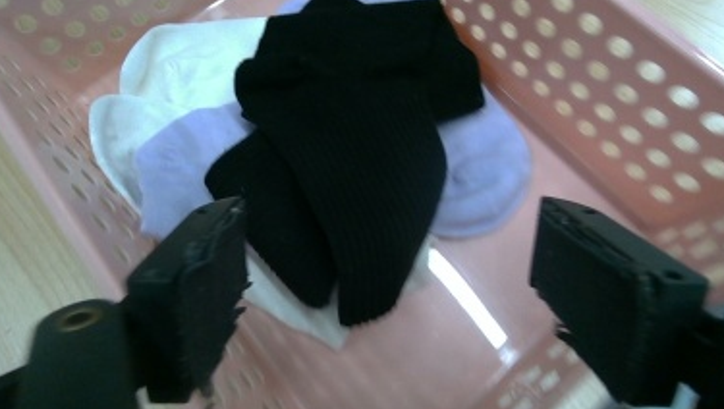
### Find any black socks. Give the pixel, then the depth in cm. (Use unknown if it's out of view.)
<350, 141>, 18.6cm

### Where in the image do you see a white sock, and how far from the camera (in cm)? (Use unknown if it's out of view.)
<176, 74>, 23.7cm

### Point to a lilac sock, then give the depth in cm. (Use unknown if it's out of view.)
<491, 161>, 21.7cm

### Point <236, 4> is how far from the camera? Give it in cm.
Approx. 25.7cm.

